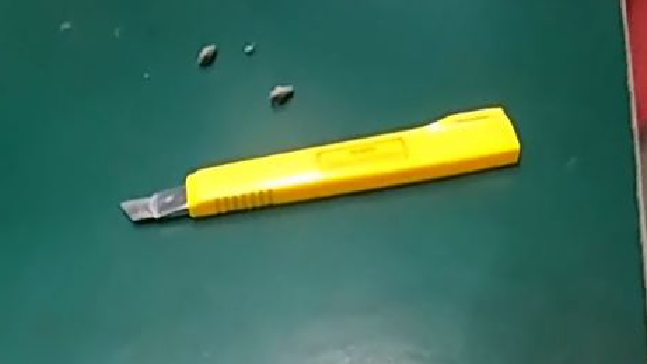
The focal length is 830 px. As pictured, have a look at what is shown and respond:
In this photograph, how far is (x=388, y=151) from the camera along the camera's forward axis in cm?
28.2

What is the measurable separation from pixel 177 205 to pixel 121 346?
0.167ft

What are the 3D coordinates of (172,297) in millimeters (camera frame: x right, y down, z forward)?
(-48, 37, 263)

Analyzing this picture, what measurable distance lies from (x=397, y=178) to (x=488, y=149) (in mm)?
34

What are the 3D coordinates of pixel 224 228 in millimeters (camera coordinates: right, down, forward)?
(-33, 16, 278)

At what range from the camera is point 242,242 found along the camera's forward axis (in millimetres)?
273

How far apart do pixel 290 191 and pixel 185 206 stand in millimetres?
36

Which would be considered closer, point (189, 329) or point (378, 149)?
point (189, 329)

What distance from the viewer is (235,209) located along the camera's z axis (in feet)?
0.921

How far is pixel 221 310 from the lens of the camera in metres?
0.260

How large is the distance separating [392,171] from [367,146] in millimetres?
13

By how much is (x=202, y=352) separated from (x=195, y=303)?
0.055 feet

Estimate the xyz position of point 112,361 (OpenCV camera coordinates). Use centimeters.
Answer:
(-6.4, 5.5, 25.3)

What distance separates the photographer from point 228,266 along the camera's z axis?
26.9 cm

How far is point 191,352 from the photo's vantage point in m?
0.251

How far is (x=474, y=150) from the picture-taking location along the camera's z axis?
285mm

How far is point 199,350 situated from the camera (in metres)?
0.251

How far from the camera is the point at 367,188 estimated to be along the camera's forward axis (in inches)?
11.08

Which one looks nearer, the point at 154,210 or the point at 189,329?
the point at 189,329
